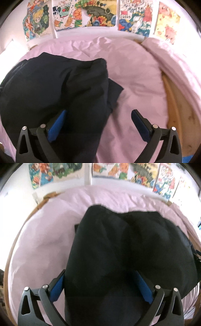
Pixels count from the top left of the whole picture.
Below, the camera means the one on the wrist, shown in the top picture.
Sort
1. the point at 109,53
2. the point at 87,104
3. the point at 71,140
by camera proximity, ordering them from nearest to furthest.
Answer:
the point at 71,140, the point at 87,104, the point at 109,53

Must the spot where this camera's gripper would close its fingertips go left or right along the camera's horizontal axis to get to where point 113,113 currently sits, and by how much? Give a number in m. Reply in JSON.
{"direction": "right", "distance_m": 0.034}

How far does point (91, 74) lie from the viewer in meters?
0.151

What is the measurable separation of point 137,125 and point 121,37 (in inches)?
24.14

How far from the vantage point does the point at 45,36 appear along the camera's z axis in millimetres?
507

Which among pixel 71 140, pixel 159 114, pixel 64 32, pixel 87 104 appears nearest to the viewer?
pixel 71 140

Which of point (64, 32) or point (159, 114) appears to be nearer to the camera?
point (159, 114)

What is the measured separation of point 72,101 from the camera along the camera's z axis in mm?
110

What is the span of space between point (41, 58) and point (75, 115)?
19.9 cm

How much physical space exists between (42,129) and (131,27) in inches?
26.44

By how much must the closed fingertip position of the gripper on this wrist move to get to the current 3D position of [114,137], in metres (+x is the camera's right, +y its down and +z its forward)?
(0.032, 0.075, 0.009)

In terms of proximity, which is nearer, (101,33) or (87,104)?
(87,104)

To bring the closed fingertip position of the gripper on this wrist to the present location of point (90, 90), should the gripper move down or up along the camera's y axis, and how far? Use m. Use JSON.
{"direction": "up", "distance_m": 0.031}

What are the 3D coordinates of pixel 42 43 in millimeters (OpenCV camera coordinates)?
(-469, -353, 427)

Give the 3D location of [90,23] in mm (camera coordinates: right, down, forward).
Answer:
(-73, -488, 437)

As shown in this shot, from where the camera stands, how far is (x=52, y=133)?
0.200 ft

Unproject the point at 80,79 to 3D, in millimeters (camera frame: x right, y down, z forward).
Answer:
(-33, -12, 135)

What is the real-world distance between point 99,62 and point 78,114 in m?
0.151

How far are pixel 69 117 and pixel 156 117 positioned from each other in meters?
0.200

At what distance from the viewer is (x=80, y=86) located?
4.87 inches

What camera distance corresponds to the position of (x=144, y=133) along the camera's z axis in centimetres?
6.4

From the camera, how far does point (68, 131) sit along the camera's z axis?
0.087m

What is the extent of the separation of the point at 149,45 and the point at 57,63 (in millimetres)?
445

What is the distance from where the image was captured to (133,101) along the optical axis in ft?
0.633

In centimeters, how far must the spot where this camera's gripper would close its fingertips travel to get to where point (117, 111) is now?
7.7

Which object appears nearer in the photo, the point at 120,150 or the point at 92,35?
the point at 120,150

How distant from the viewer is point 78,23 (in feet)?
1.433
